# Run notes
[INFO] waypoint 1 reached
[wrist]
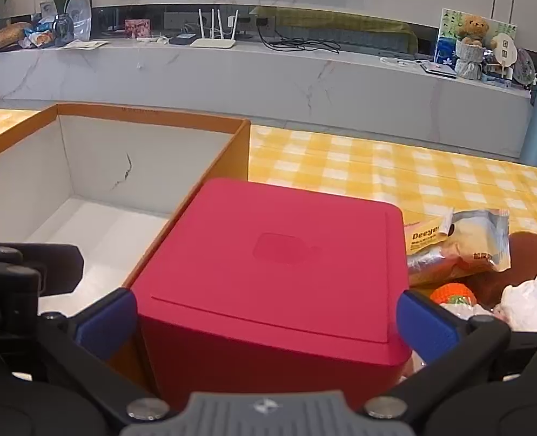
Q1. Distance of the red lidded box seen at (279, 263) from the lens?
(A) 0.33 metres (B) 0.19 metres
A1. B

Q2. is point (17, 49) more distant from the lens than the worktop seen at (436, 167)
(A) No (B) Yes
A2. B

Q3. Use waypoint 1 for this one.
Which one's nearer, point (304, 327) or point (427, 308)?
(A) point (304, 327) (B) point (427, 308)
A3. B

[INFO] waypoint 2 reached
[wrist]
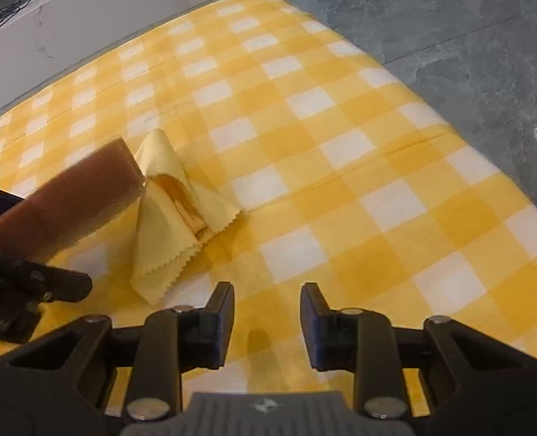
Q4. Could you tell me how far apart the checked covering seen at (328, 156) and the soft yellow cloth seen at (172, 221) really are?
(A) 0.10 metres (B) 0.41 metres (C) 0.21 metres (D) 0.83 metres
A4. A

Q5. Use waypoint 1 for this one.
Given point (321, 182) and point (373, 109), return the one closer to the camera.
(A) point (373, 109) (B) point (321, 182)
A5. B

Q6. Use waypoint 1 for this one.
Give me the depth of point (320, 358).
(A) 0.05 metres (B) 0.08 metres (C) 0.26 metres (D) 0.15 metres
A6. D

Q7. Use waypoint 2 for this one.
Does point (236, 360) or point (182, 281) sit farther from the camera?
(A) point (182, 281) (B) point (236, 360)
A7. A

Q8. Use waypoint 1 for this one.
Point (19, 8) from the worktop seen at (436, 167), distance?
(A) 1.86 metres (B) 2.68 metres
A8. B

